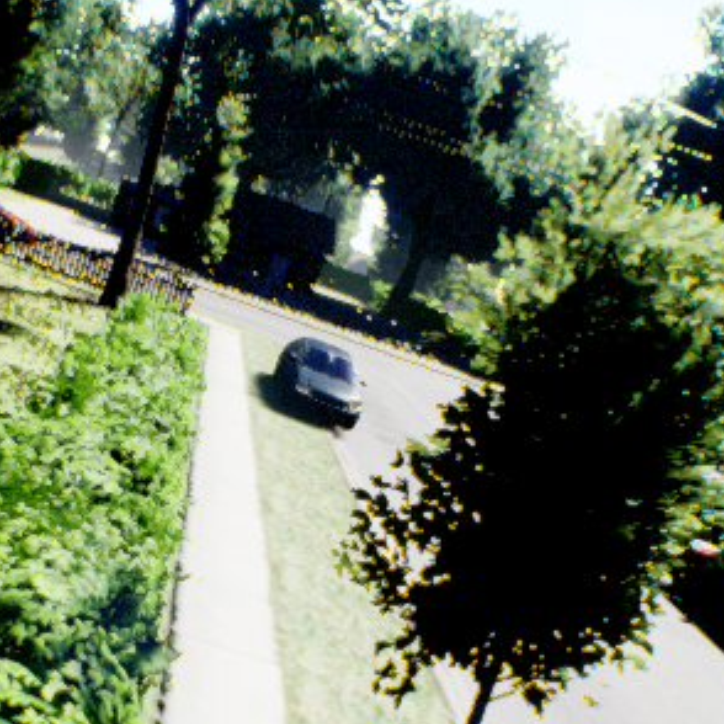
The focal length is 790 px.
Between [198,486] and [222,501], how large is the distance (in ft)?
1.63

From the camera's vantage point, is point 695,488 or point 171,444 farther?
point 171,444

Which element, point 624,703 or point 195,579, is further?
point 624,703

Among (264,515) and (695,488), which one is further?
(264,515)

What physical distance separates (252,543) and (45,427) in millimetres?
5379

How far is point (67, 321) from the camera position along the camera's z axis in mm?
20286

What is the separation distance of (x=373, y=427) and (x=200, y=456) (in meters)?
9.37

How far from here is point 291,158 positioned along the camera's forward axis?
262 ft

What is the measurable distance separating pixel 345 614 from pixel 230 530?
83.1 inches

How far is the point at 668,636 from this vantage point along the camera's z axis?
14.1 metres

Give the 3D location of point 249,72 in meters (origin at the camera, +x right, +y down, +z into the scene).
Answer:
(-10.38, -24.51, 72.74)

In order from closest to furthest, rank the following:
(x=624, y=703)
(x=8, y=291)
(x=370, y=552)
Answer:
1. (x=370, y=552)
2. (x=624, y=703)
3. (x=8, y=291)

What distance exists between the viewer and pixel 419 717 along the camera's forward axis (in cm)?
777

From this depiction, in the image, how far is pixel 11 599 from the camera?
337 centimetres

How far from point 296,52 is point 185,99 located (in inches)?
467

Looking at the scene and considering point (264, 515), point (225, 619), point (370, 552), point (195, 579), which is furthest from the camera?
point (264, 515)

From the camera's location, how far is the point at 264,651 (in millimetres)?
7766

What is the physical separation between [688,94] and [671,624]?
7734cm

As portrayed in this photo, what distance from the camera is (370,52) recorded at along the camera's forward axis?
7258cm

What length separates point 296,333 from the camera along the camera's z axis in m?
36.3

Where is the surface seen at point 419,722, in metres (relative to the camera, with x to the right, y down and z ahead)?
(0.58, 3.63, 7.68)

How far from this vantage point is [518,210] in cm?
6253

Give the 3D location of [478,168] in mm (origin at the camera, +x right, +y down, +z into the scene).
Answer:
(7066, -12206, 57488)
